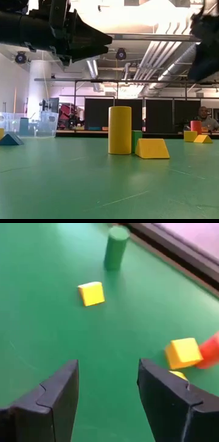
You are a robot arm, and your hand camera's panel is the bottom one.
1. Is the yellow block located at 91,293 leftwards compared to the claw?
yes
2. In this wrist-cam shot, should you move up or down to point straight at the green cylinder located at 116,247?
up
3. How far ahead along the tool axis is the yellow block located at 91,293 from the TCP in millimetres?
195 mm
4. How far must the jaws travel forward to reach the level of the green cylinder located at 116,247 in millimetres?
223 mm
